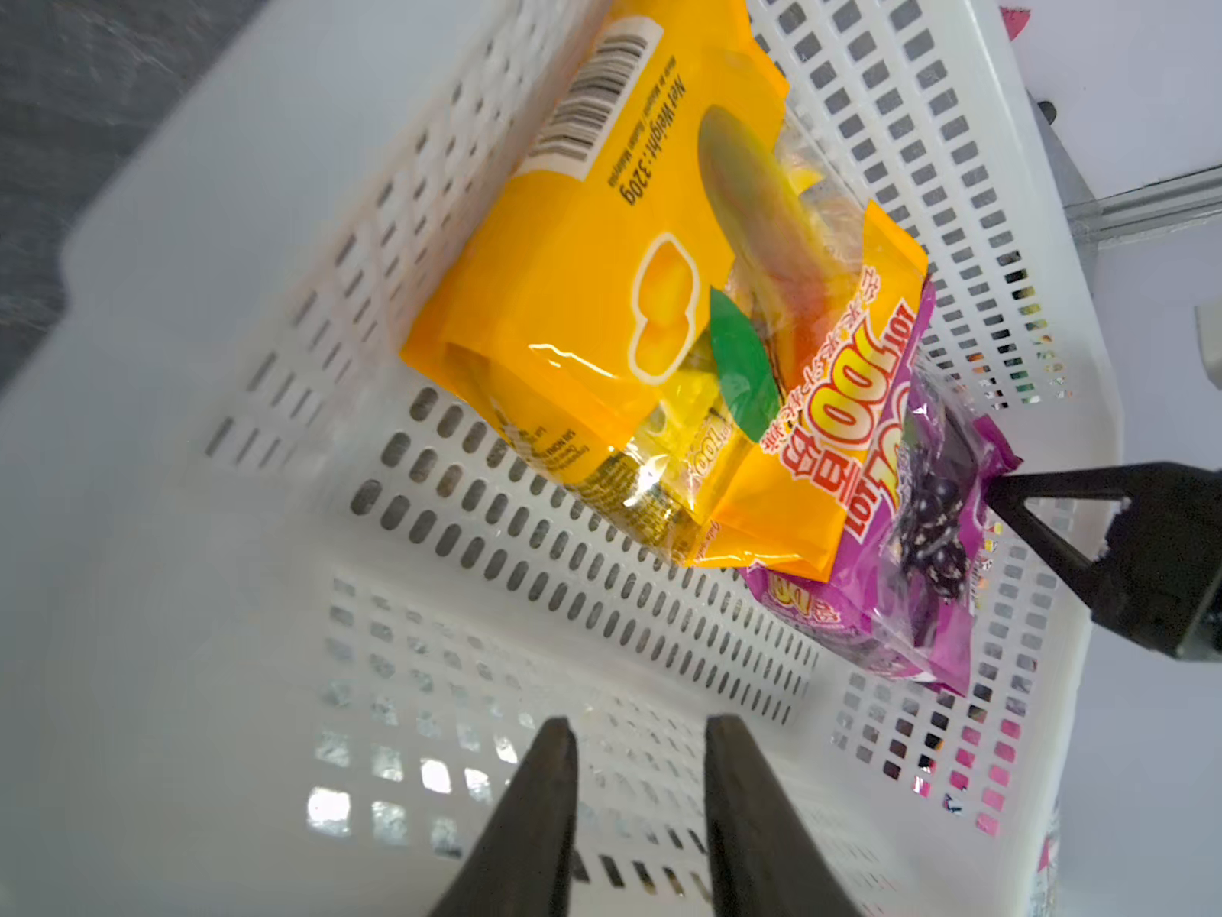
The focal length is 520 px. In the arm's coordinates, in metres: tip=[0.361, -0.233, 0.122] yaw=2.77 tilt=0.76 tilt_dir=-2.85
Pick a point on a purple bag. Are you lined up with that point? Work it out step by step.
Purple bag: at (889, 616)
Going straight down, the gripper lands at: (454, 601)
Offset right in the image ≈ 0.148 m
Offset up in the image ≈ -0.015 m
Image right, in the arm's axes = (cos(yaw), sin(yaw)) = (cos(2.77), sin(2.77)) = (-0.932, 0.363)
Image up, in the arm's axes = (-sin(yaw), cos(yaw)) = (-0.363, -0.932)
Move = offset right × image right + offset up × image up = 0.148 × (-0.932, 0.363) + (-0.015) × (-0.363, -0.932) = (-0.132, 0.068) m
Target = tip + move = (0.361, -0.233) + (-0.132, 0.068) = (0.229, -0.165) m
Distance to move = √((-0.132)² + 0.068²) = 0.148 m
Lined up (within 0.02 m)? 0.148 ≥ 0.02, so no
